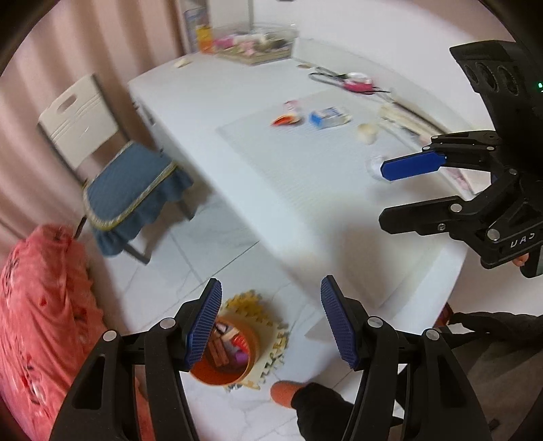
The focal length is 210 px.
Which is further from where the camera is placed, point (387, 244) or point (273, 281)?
point (273, 281)

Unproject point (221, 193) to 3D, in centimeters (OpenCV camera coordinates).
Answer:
(-7.2, -6.0, 30.1)

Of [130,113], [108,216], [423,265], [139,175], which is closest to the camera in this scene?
[423,265]

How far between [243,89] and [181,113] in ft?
0.589

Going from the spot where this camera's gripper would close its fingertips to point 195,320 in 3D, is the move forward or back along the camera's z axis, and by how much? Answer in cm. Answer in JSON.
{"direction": "back", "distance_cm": 5.2}

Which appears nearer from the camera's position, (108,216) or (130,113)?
(108,216)

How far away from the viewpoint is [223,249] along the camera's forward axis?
1024 millimetres

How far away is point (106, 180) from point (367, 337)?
1073mm

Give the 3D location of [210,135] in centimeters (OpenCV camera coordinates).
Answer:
(-11.5, -19.2, 36.5)

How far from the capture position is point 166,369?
0.167 ft

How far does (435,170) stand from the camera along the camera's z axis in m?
0.125

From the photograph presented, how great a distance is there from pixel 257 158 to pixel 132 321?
1.037m

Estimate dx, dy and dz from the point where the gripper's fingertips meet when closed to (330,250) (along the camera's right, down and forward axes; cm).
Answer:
(7.7, -1.4, 12.7)

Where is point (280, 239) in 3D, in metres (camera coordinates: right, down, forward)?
(0.014, 0.008, 0.265)

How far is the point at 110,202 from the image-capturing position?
0.673 meters

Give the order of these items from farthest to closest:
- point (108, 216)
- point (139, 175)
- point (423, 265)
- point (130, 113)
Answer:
point (130, 113), point (139, 175), point (108, 216), point (423, 265)

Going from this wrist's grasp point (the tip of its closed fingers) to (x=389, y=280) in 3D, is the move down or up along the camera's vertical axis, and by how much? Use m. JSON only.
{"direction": "down", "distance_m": 0.027}

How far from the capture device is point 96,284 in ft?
3.009

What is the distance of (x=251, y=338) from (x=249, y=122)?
60.7 cm

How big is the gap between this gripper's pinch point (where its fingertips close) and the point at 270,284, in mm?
833

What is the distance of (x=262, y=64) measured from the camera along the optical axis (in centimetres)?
57.1

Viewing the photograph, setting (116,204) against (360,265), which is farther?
(116,204)

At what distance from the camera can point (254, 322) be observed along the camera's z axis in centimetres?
79.7

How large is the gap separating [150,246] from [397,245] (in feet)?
3.782

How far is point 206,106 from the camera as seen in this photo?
423 millimetres

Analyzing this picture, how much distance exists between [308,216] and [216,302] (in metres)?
0.202

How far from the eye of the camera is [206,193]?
118.6 centimetres
